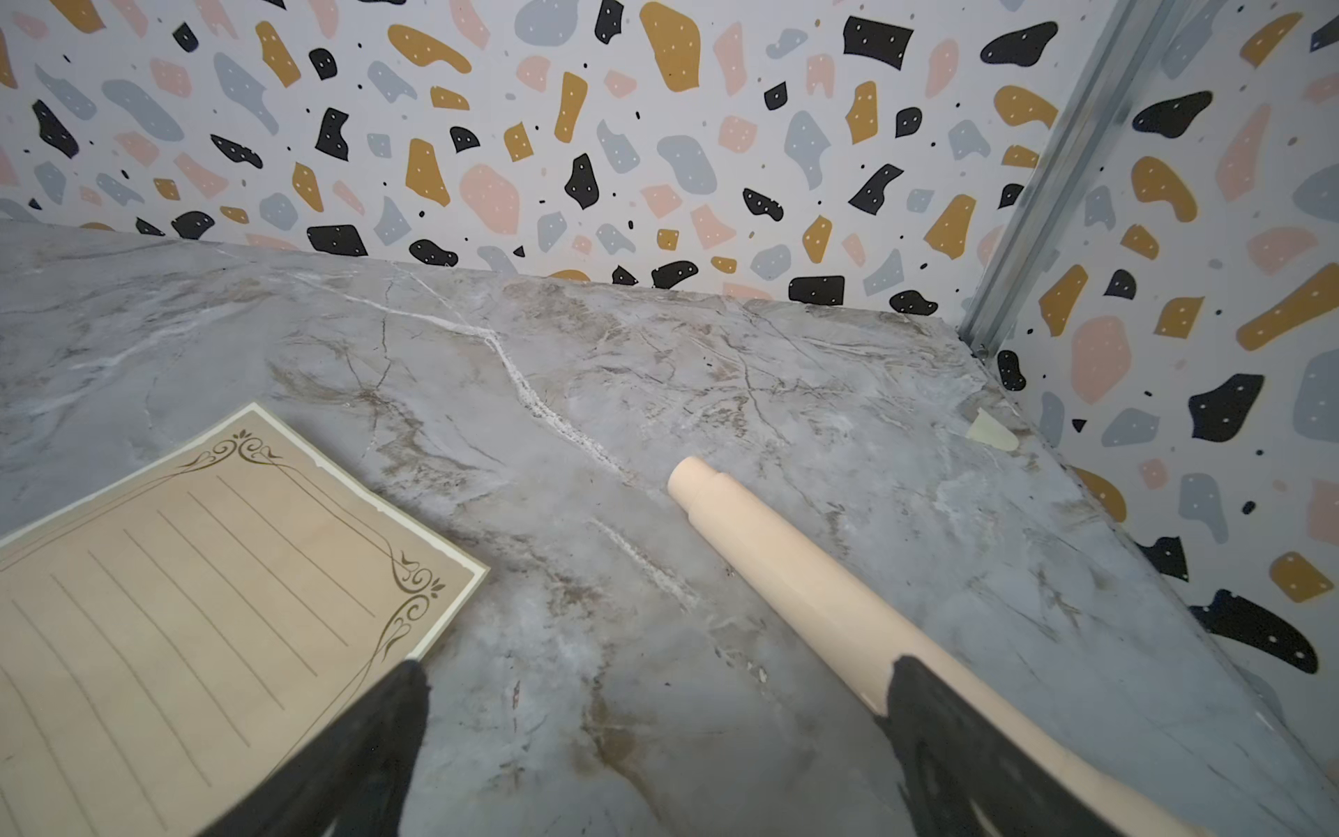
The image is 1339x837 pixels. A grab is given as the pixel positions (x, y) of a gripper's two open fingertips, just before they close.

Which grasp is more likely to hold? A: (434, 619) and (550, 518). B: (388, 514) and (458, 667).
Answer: B

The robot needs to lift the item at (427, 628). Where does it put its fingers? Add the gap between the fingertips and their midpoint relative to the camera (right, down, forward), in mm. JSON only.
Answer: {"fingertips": [[351, 642], [474, 537]], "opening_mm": 59, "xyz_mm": [-105, 70, 206]}

